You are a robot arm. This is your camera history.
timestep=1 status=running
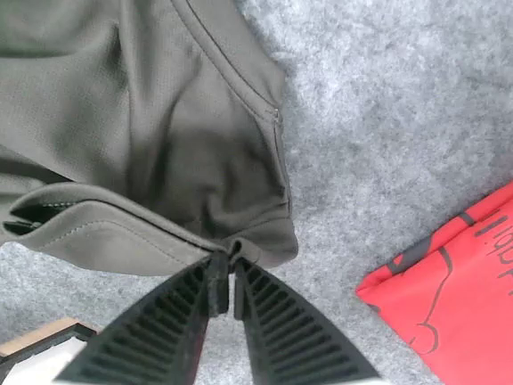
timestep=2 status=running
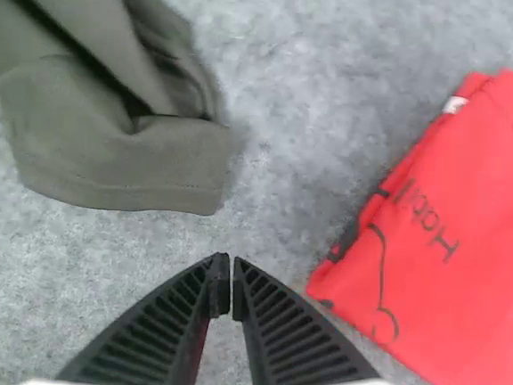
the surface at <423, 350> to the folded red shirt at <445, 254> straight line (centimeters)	6
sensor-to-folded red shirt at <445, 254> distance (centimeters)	24
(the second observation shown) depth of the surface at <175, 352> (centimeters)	9
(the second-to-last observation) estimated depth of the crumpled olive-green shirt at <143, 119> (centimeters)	20
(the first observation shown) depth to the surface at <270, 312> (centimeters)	10
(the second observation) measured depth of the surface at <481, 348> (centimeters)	24
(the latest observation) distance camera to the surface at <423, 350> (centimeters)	24
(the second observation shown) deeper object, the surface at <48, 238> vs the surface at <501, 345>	surface at <501, 345>
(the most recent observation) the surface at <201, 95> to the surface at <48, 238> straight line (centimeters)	11
